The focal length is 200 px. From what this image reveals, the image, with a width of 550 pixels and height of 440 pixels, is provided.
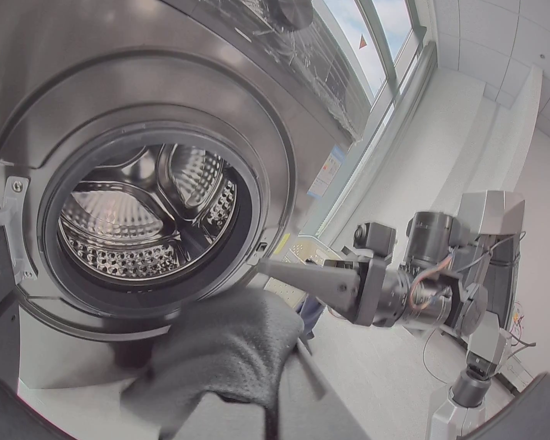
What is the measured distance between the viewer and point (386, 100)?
5.868ft

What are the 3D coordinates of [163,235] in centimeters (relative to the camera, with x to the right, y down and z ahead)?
(-34.4, 4.7, 56.2)

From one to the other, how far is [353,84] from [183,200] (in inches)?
20.25

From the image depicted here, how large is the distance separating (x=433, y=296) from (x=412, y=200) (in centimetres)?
233.9

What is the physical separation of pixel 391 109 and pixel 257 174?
2.391 meters

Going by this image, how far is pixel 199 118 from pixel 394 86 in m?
2.498

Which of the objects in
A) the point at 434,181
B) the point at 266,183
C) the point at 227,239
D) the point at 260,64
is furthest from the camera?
the point at 434,181

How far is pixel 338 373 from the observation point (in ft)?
2.443

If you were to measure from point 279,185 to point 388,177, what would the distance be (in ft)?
7.390

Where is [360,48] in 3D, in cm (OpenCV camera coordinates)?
(71.4, -139.7, 124.4)

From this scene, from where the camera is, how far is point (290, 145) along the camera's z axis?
0.289 m

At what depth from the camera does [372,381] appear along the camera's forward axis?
30.09 inches

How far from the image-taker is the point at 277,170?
310 mm

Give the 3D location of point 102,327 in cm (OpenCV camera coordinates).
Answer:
(-28.8, 18.1, 24.0)

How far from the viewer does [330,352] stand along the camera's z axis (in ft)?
2.774

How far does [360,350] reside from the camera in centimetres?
94.9

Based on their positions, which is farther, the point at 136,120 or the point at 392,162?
the point at 392,162

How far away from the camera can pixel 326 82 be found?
247 mm

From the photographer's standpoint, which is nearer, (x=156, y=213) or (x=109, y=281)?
(x=109, y=281)

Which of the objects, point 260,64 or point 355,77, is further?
point 355,77

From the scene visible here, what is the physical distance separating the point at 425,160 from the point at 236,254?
2.484m

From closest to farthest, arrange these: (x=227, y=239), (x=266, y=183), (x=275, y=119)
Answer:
1. (x=275, y=119)
2. (x=266, y=183)
3. (x=227, y=239)

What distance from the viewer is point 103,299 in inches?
9.19
